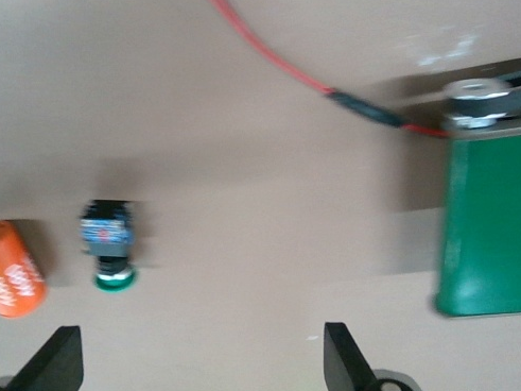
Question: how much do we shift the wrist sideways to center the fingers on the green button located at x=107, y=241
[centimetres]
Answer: Maybe 9.2 centimetres left.

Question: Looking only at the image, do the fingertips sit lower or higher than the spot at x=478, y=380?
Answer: The fingertips are higher in the image.

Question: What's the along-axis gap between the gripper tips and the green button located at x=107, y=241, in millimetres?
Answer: That'd be 175 millimetres.

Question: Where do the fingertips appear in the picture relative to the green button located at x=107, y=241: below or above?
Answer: In the picture, the fingertips are below the green button located at x=107, y=241.

